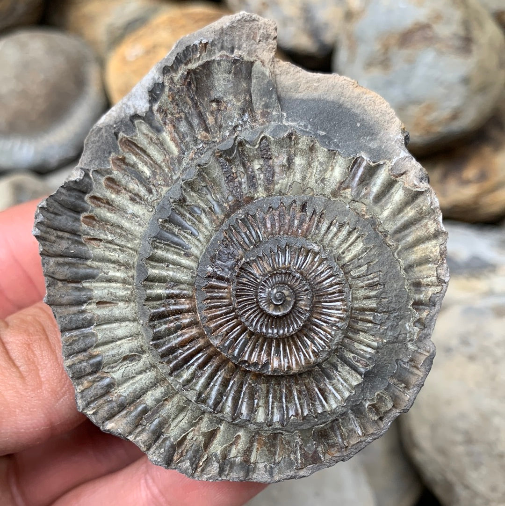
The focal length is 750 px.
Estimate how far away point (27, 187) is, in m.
0.23
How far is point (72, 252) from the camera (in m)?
0.14
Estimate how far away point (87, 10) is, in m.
0.28
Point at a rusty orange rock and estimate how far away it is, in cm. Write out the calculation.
Location: (154, 44)
Edges: (106, 83), (209, 3)
Span in the image = sqrt((209 - 106)^2 + (83 - 3)^2) = 130 px
Actual span: about 4.2 cm
Depth = focal length * actual span / span in the image = 750 * 4.2 / 130 = 24.2 cm
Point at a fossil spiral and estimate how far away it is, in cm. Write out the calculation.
Location: (243, 264)
Edges: (229, 17), (261, 480)
Span in the image = sqrt((261 - 229)^2 + (480 - 17)^2) = 464 px
Actual span: about 8.8 cm
Depth = focal length * actual span / span in the image = 750 * 8.8 / 464 = 14.2 cm
